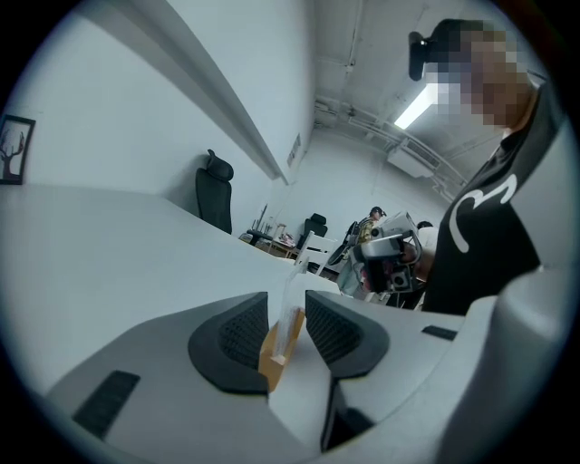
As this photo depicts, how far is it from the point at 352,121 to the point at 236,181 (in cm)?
231.0

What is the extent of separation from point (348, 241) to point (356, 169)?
1.545 m

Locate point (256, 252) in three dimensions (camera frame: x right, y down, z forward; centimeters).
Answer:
(-11.6, 7.9, 48.1)

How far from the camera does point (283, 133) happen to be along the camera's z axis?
133.5cm

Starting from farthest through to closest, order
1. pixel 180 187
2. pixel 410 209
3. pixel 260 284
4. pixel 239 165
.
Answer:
pixel 410 209, pixel 239 165, pixel 180 187, pixel 260 284

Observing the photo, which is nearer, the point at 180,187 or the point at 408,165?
the point at 180,187

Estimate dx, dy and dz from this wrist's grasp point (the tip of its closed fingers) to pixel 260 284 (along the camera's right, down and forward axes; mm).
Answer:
(-78, 78, 208)

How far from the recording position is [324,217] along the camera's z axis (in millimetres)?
2623

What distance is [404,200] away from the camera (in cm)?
236.6

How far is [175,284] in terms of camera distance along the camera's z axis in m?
0.195

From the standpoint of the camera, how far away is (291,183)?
8.652ft

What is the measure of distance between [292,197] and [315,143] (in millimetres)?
1236

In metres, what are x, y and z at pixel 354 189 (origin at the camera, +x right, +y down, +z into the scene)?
(1.306, -0.813, 2.501)

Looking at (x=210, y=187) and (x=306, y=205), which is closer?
(x=210, y=187)

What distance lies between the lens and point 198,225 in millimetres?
470

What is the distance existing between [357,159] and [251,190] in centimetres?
225.8

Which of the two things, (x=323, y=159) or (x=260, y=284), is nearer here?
(x=260, y=284)

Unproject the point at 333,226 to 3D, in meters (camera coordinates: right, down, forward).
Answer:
(0.887, -0.090, 2.619)

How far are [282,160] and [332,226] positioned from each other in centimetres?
156.6

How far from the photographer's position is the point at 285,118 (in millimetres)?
1190

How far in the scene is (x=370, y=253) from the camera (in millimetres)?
170

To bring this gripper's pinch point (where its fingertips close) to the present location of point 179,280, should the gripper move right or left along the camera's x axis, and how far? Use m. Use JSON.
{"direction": "left", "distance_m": 0.214}

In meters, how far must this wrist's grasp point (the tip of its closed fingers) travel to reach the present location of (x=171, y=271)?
0.264

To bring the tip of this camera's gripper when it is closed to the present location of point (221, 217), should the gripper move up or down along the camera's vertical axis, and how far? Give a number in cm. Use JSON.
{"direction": "up", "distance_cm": 14.3}

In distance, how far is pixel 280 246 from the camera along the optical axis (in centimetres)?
191.8

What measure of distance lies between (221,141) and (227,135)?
73 millimetres

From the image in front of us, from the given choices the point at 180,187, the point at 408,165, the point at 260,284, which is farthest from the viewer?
the point at 408,165
